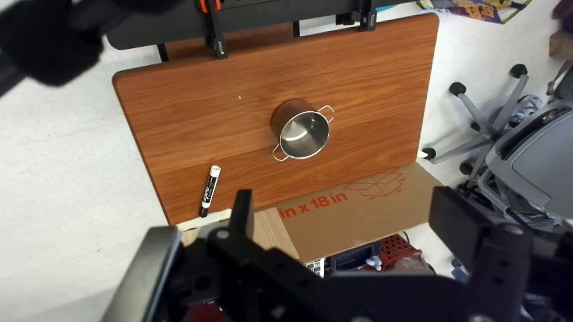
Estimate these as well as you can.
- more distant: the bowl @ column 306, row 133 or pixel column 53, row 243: Pixel column 53, row 243.
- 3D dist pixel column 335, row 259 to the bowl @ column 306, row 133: 16.5 inches.
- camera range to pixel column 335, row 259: 35.3 inches.
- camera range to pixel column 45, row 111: 46.1 inches.
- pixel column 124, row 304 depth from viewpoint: 3.2 inches.
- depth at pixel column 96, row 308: 68.6 inches.
